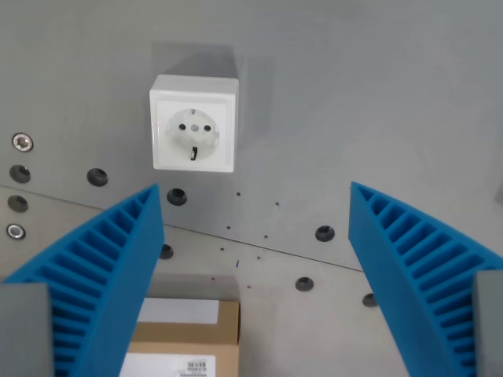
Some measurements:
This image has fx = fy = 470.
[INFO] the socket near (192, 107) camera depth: 33.9 centimeters
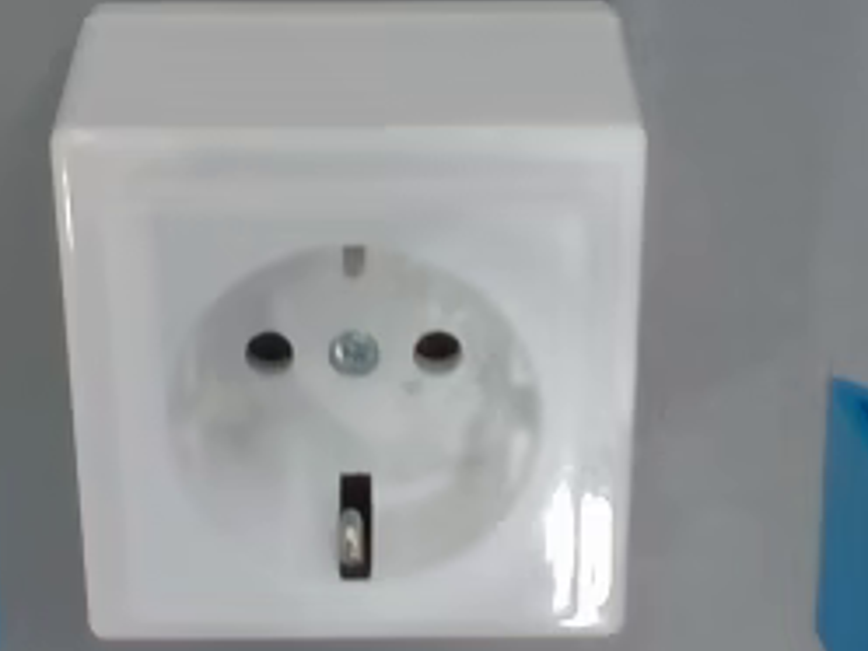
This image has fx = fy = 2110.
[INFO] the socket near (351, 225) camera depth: 21.6 centimeters
